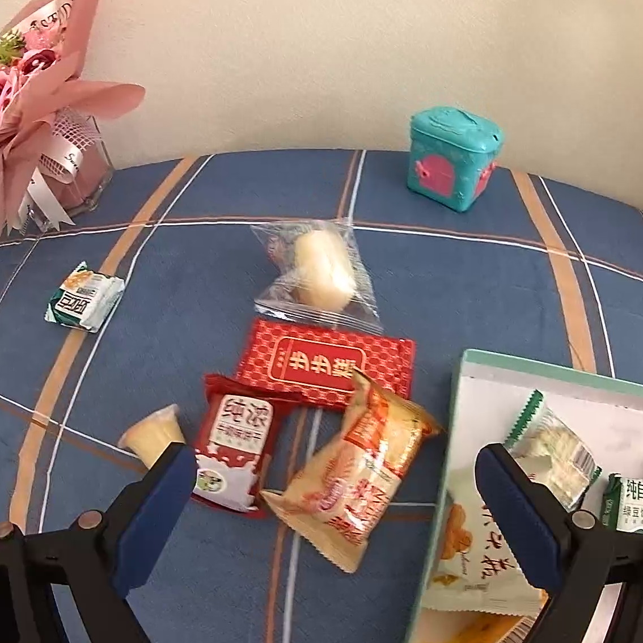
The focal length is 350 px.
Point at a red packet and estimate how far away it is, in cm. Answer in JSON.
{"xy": [286, 356], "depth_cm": 22.6}
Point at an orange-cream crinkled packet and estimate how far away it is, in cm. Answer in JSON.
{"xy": [339, 495], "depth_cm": 15.5}
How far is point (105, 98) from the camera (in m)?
0.227
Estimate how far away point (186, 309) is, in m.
0.260
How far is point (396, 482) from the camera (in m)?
0.172
